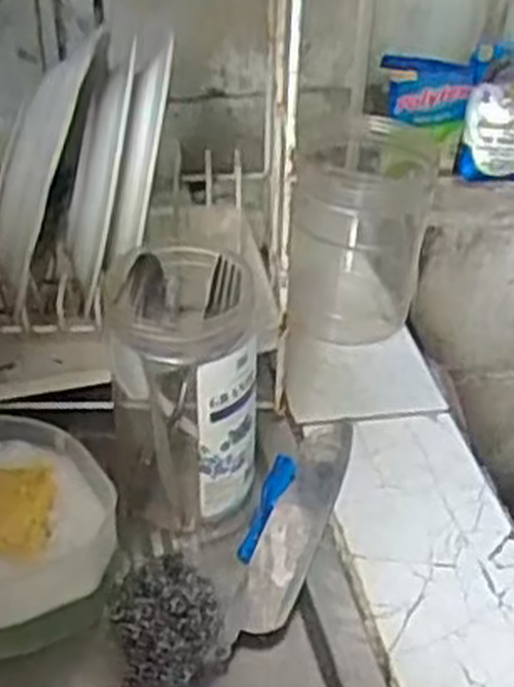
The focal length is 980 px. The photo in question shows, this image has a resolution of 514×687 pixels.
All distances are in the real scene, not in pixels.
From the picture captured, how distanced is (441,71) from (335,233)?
32.7 cm

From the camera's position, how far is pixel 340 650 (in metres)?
0.563

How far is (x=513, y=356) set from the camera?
3.768ft

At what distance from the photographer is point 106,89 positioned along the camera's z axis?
0.723 m

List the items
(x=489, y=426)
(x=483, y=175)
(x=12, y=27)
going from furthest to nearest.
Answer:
(x=489, y=426), (x=483, y=175), (x=12, y=27)

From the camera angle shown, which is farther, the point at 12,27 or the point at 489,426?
the point at 489,426

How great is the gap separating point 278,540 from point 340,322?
0.757 ft

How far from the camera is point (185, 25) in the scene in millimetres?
990

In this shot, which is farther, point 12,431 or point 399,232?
point 399,232

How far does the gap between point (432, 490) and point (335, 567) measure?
103mm

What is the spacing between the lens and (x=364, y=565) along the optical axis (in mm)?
615

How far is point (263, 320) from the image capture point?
2.610 ft

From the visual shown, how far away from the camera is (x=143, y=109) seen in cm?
71.4

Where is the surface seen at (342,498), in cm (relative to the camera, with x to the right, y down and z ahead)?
(5.8, 10.6, 66.5)

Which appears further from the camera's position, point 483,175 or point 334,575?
point 483,175

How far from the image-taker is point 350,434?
0.721 metres

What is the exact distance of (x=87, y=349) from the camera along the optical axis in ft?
2.402

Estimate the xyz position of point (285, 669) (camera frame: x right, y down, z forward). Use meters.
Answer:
(0.017, 0.193, 0.562)

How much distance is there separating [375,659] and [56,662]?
0.189 m

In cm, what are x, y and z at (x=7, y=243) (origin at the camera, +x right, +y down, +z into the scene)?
(-17.5, -6.8, 69.8)

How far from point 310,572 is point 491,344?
58.6 cm

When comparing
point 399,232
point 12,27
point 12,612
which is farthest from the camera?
point 12,27

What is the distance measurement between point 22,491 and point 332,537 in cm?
20.3
